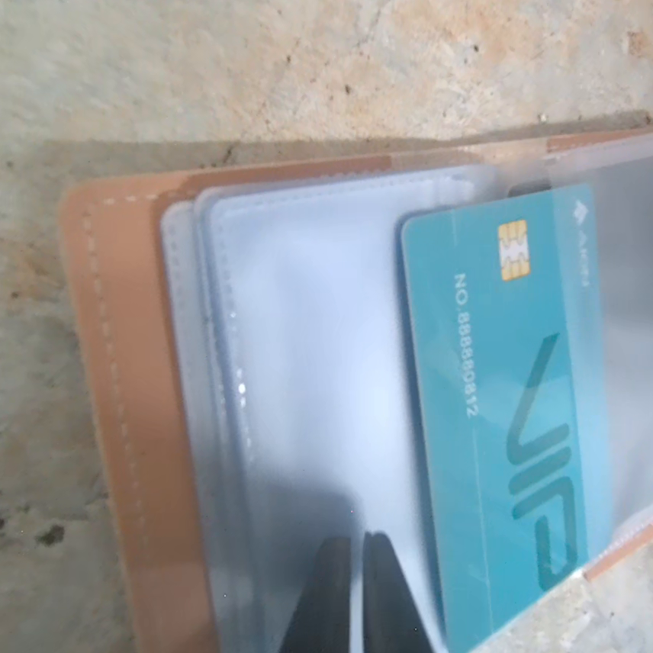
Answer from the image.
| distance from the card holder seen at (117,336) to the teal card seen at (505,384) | 7.4 centimetres |
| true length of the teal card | 8.4 centimetres |
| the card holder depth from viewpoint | 7.8 centimetres |
